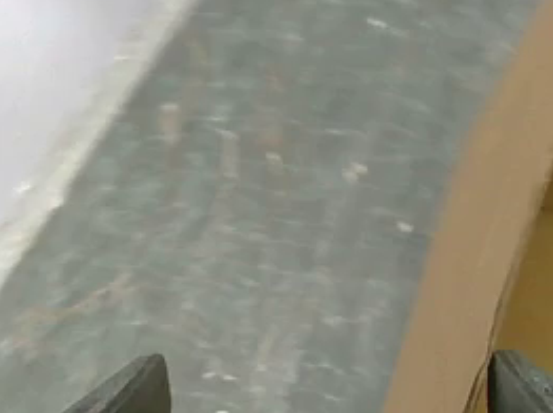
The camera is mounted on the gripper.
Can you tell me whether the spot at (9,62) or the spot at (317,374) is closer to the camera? spot at (317,374)
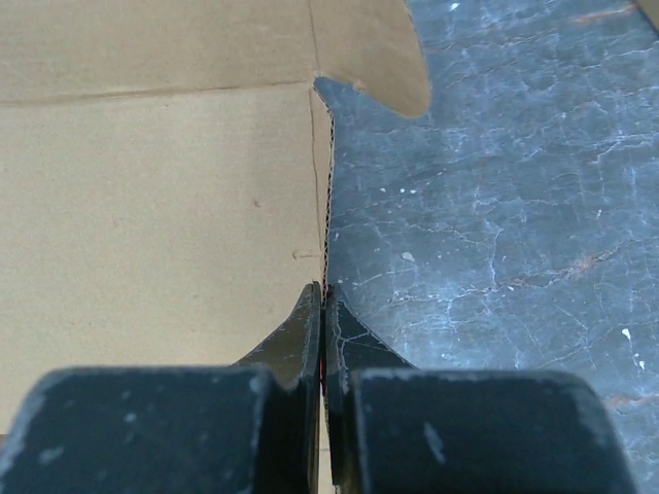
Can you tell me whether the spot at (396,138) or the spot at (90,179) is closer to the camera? spot at (90,179)
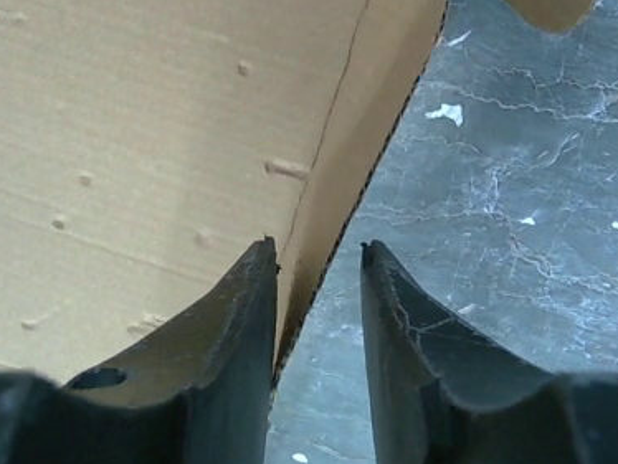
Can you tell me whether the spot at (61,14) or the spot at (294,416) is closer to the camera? spot at (61,14)
